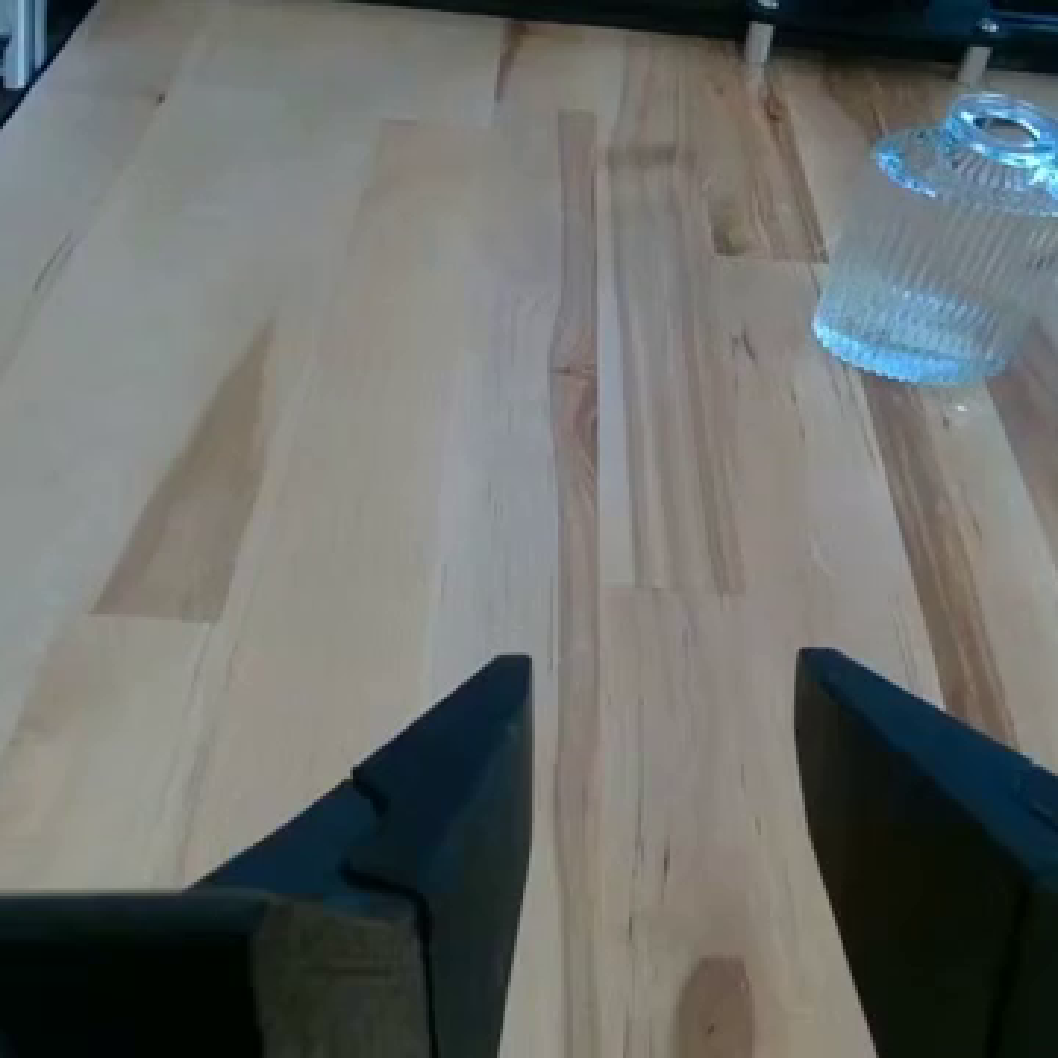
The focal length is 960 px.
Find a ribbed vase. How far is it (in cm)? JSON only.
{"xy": [956, 239], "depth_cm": 28.1}
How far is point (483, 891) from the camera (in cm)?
7.5
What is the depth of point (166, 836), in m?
0.200
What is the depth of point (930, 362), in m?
0.313
